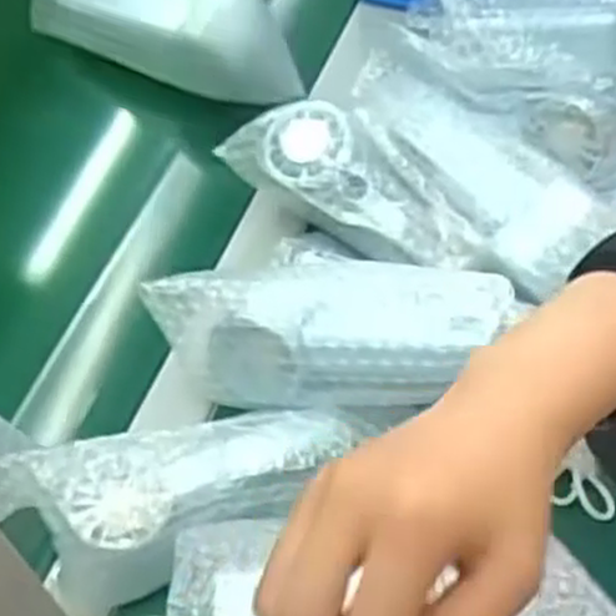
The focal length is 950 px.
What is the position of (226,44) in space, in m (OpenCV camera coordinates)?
(-0.056, -0.181, 0.647)

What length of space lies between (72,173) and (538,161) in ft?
1.444

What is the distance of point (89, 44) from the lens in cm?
69.4

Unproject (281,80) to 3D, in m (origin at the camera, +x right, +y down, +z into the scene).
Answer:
(-0.019, -0.160, 0.665)

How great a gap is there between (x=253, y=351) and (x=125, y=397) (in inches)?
5.09

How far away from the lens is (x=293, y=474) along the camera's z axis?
460 mm

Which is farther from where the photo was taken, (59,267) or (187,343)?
(59,267)

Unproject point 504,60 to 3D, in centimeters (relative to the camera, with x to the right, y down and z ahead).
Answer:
(11.4, -14.4, 55.7)

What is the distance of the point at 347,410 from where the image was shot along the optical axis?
49.6 centimetres

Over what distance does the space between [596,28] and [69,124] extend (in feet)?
1.431

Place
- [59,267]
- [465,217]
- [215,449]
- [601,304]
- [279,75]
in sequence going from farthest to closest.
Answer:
[59,267]
[279,75]
[465,217]
[215,449]
[601,304]

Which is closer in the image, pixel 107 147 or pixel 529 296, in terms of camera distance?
pixel 529 296

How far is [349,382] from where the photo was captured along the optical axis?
0.483 m

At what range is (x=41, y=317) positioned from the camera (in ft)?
3.049

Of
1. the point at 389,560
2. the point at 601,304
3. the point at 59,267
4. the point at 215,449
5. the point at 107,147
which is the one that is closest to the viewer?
the point at 389,560

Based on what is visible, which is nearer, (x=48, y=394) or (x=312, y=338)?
(x=312, y=338)

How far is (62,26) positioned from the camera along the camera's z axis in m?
0.685

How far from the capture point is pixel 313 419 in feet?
1.609

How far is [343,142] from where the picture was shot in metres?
0.562

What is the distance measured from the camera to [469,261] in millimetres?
527

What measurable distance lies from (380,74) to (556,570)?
1.091 feet

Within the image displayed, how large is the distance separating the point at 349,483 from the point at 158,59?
0.470m

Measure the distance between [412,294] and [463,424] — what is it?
0.574ft
